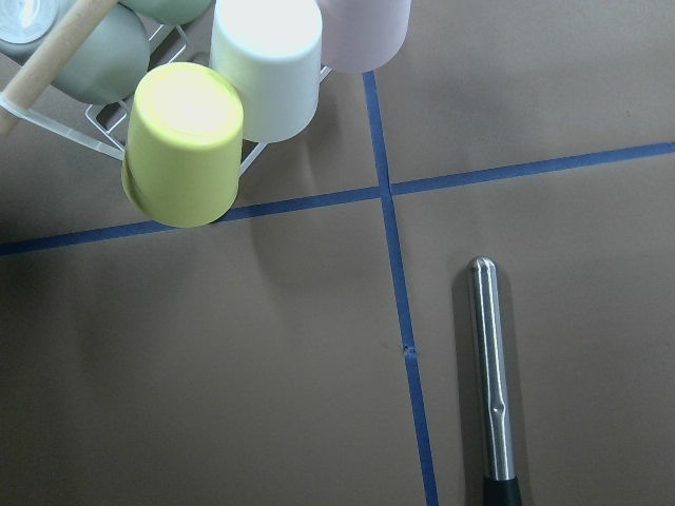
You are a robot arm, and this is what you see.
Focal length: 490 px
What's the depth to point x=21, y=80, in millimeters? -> 242 millimeters
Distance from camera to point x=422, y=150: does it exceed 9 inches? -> yes
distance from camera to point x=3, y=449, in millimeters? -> 412 millimeters
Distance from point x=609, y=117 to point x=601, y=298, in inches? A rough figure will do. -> 6 inches
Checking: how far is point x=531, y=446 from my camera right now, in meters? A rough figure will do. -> 0.40 meters
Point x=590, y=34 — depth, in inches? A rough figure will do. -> 16 inches
